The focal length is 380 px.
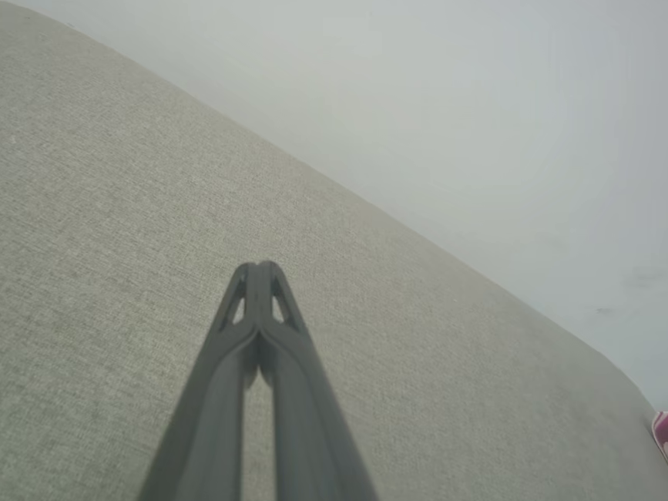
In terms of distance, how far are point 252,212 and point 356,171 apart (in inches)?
15.35

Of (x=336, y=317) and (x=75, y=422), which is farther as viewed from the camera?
(x=336, y=317)

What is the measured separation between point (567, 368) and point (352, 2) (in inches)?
21.49

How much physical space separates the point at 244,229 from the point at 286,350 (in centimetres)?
21.8

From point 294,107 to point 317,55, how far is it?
84mm

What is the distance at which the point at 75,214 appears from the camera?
0.646ft

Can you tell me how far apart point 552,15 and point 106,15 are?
0.641 m

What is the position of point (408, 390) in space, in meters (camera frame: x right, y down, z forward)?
(0.051, 0.098, 0.274)

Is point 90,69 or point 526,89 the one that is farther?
point 526,89

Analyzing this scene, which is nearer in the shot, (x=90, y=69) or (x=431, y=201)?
(x=90, y=69)

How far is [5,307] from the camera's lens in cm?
14.6

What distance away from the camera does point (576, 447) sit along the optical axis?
14.47 inches

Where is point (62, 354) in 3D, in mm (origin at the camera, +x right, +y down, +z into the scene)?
(-120, 47, 150)

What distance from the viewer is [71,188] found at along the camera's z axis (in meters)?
0.207

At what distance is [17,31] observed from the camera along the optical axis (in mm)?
297

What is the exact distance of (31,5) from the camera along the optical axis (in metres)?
0.496

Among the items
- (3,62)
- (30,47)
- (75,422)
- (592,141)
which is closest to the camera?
(75,422)

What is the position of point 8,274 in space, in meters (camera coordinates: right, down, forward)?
(-0.154, 0.011, 0.155)

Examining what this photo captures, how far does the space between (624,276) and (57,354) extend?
3.041ft

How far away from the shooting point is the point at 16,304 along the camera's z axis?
14.9 centimetres

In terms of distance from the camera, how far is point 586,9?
0.541m

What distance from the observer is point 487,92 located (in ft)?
1.961

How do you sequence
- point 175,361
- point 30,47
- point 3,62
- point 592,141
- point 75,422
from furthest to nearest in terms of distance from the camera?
1. point 592,141
2. point 30,47
3. point 3,62
4. point 175,361
5. point 75,422
